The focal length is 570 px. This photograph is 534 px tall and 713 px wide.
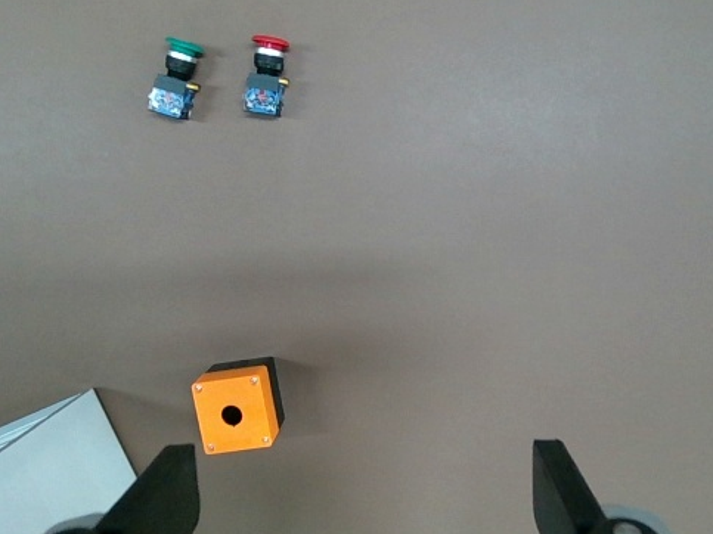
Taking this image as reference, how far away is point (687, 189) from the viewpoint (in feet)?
1.91

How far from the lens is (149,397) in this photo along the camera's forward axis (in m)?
0.68

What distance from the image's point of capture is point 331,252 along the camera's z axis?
24.94 inches

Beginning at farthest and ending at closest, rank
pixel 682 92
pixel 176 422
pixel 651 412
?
pixel 176 422
pixel 651 412
pixel 682 92

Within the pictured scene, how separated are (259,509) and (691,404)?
0.51 metres

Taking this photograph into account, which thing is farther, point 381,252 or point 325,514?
point 325,514

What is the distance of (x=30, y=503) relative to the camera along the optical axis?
0.53m

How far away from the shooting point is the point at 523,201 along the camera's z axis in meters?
0.60

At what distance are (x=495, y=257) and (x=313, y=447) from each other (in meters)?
0.30

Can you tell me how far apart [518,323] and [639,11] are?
0.35 m

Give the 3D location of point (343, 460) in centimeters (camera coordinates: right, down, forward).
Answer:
(-1.4, 22.4, 67.1)

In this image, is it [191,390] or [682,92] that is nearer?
[682,92]

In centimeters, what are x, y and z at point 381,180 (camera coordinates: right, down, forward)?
(2.8, -9.3, 61.5)

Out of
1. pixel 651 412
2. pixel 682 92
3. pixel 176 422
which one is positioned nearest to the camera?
pixel 682 92

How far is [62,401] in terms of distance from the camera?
68.3 cm

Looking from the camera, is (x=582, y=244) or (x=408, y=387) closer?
(x=582, y=244)

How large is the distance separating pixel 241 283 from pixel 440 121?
11.11 inches

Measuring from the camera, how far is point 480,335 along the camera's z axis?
63.1 cm

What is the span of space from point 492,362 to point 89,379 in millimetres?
461

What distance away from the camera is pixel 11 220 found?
663 mm

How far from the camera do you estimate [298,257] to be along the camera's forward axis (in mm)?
638

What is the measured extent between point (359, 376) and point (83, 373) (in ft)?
1.04

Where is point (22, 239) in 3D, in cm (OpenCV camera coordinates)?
(-37.2, -3.1, 66.6)
